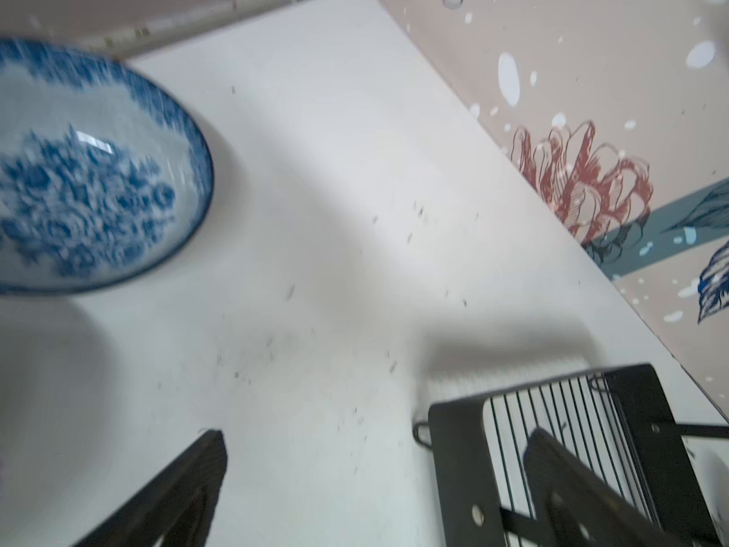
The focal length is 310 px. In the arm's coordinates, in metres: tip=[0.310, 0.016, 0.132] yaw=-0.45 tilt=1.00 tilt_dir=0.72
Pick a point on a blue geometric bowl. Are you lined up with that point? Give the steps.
Blue geometric bowl: at (75, 172)
Going straight down, the gripper lands at: (267, 429)
Offset right in the image ≈ -0.124 m
Offset up in the image ≈ 0.124 m
Image right, in the arm's axes = (cos(yaw), sin(yaw)) = (cos(-0.45), sin(-0.45)) = (0.900, -0.435)
Image up, in the arm's axes = (-sin(yaw), cos(yaw)) = (0.435, 0.900)
Move = offset right × image right + offset up × image up = -0.124 × (0.900, -0.435) + 0.124 × (0.435, 0.900) = (-0.058, 0.166) m
Goal = tip + move = (0.310, 0.016) + (-0.058, 0.166) = (0.252, 0.182) m
Length of the move = √((-0.058)² + 0.166²) = 0.176 m
Lined up (within 0.02 m)? 0.176 ≥ 0.02, so no
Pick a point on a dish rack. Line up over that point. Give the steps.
Dish rack: at (604, 416)
Going straight down, the gripper lands at: (267, 429)
Offset right in the image ≈ 0.393 m
Offset up in the image ≈ 0.002 m
Image right, in the arm's axes = (cos(yaw), sin(yaw)) = (cos(-0.45), sin(-0.45)) = (0.900, -0.435)
Image up, in the arm's axes = (-sin(yaw), cos(yaw)) = (0.435, 0.900)
Move = offset right × image right + offset up × image up = 0.393 × (0.900, -0.435) + 0.002 × (0.435, 0.900) = (0.355, -0.169) m
Goal = tip + move = (0.310, 0.016) + (0.355, -0.169) = (0.665, -0.153) m
Length of the move = √(0.355² + (-0.169)²) = 0.393 m
Lined up already (within 0.02 m)? 0.393 ≥ 0.02, so no
